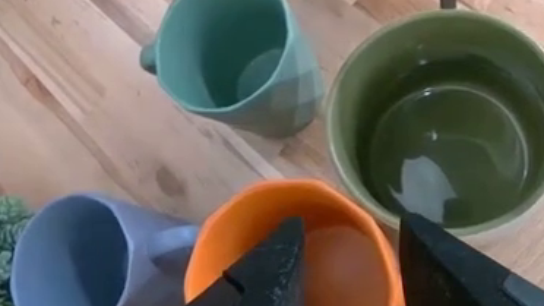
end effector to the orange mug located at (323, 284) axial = 0.134 m.
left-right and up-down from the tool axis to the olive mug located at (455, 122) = Right: 0.073 m; down: 0.025 m.
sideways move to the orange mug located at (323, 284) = Left: 0.003 m.
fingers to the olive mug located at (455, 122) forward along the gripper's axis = 0.170 m.
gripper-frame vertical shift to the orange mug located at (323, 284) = Down: 0.112 m.
